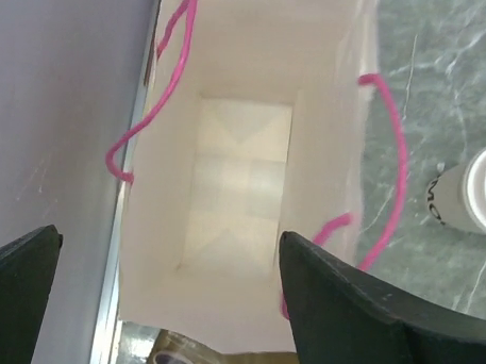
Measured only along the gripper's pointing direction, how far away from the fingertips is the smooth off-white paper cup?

~5.5 inches

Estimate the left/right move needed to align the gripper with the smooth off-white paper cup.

Right: 9.9 inches

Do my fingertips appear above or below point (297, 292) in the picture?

Above

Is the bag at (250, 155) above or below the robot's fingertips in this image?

Above

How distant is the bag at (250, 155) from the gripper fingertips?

~13.8 inches

